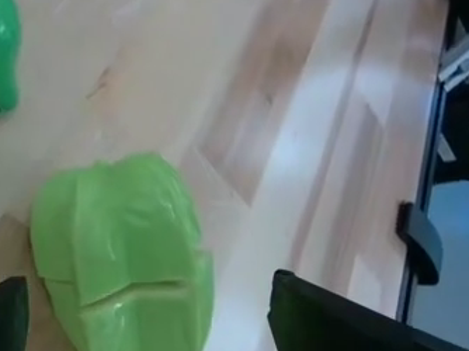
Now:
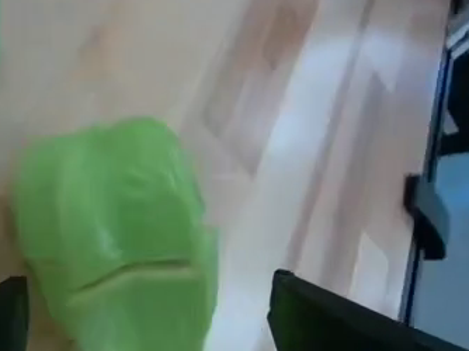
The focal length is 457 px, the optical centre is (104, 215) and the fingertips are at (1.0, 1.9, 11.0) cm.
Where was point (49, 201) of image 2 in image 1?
[63, 227]
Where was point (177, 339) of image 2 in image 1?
out of view
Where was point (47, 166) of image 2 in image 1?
[60, 196]
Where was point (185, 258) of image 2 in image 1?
[183, 279]
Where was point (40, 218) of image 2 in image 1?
[53, 242]
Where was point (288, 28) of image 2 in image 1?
[284, 65]
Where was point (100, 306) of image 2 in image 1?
[105, 321]
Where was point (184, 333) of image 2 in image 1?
[181, 348]
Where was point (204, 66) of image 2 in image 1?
[204, 102]
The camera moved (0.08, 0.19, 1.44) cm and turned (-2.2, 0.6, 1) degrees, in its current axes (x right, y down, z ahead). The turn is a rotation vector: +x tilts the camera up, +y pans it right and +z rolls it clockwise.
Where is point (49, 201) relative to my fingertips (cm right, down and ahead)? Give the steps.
Match in image 1: (63, 227)
Lens distortion: small
With the camera's turn undone = (63, 227) rotated by (2.2, -0.6, -1) degrees = (58, 210)
Disparity in x = 58 - 49 = 9 px, too small to triangulate
Estimated depth: about 10.1 cm
Right of the camera = (x - centre x) * depth / focal length = (49 - 104) * 10.1 / 457 = -1.2 cm
Down from the camera = (y - centre y) * depth / focal length = (201 - 215) * 10.1 / 457 = -0.3 cm
Offset = (right, down, depth) - fingertips = (-1.2, -0.3, 10.1) - (1.0, 1.9, 11.0) = (-2.2, -2.2, -0.9) cm
Between the fingers? no
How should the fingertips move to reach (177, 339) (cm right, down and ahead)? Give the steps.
Match in image 1: out of view, so can't triangulate
Estimated depth: about 10.9 cm
Right of the camera = (x - centre x) * depth / focal length = (177 - 104) * 10.9 / 457 = 1.7 cm
Down from the camera = (y - centre y) * depth / focal length = (339 - 215) * 10.9 / 457 = 3.0 cm
Offset = (right, down, depth) - fingertips = (1.7, 3.0, 10.9) - (1.0, 1.9, 11.0) = (0.7, 1.1, -0.1) cm
Between the fingers? yes
